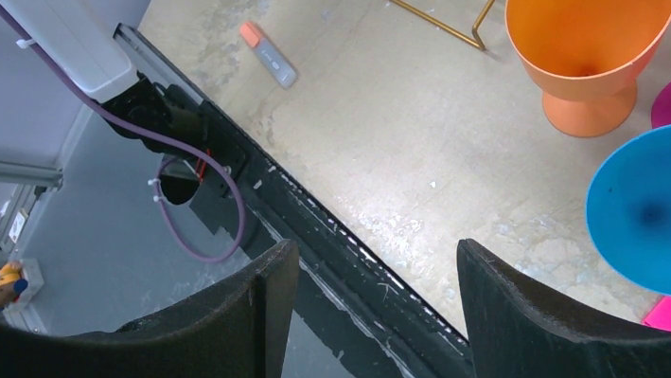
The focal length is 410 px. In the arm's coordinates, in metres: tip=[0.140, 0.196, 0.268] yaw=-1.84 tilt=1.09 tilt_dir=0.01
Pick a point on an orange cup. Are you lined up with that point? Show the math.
Orange cup: at (587, 16)
Spot straight below the gripper: (510, 249)
Error right in the image ≈ 0.074 m
Error up in the image ≈ 0.152 m
Image right, in the arm's axes = (cos(yaw), sin(yaw)) = (cos(-1.84), sin(-1.84)) = (-0.266, -0.964)
Image up, in the arm's axes = (-sin(yaw), cos(yaw)) = (0.964, -0.266)
Move = error right · image right + error up · image up = 0.074 · (-0.266, -0.964) + 0.152 · (0.964, -0.266) = (0.127, -0.112) m
Target = tip + move = (0.140, 0.196) + (0.127, -0.112) = (0.267, 0.084) m
Length of the move = √(0.127² + (-0.112)²) = 0.169 m
Lined up (within 0.02 m)? 0.169 ≥ 0.02, so no
